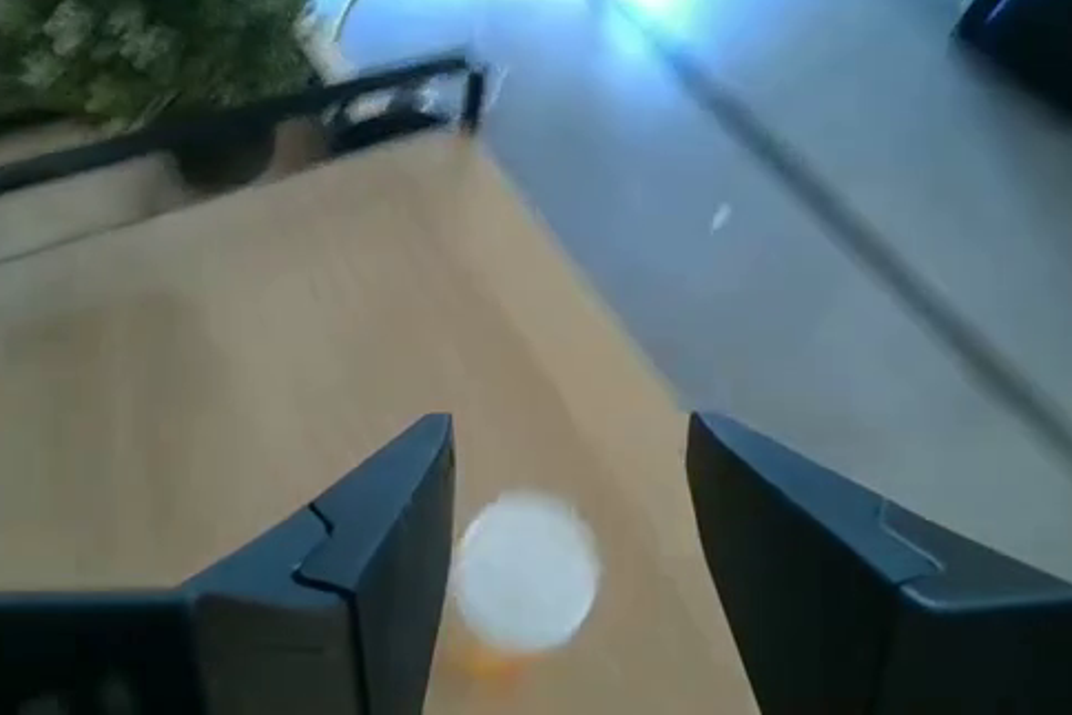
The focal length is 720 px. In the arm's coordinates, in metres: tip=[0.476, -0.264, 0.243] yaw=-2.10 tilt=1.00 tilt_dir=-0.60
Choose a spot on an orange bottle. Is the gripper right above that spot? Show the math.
Orange bottle: at (517, 585)
Where the gripper would land: (549, 517)
Error right in the picture ≈ -0.006 m
Error up in the picture ≈ -0.013 m
Picture right, in the arm's axes = (cos(yaw), sin(yaw)) = (cos(-2.10), sin(-2.10)) = (-0.505, -0.863)
Picture up, in the arm's axes = (-sin(yaw), cos(yaw)) = (0.863, -0.505)
Move = error right × picture right + error up × picture up = -0.006 × (-0.505, -0.863) + (-0.013) × (0.863, -0.505) = (-0.008, 0.012) m
Goal = tip + move = (0.476, -0.264) + (-0.008, 0.012) = (0.468, -0.252) m
Distance to move = √((-0.008)² + 0.012²) = 0.014 m
Lined up (within 0.02 m)? 0.014 < 0.02, so yes
